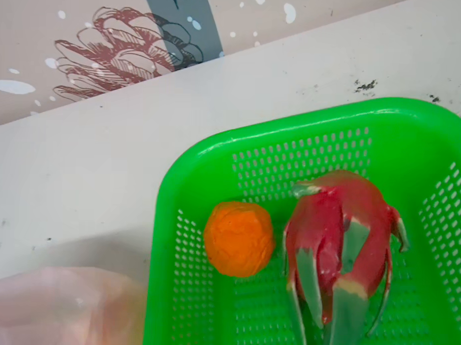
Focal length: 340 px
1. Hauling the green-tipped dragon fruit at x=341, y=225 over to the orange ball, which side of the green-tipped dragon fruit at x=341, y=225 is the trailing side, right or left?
right
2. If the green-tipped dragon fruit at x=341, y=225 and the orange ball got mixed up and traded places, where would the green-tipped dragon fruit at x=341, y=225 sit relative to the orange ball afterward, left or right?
left
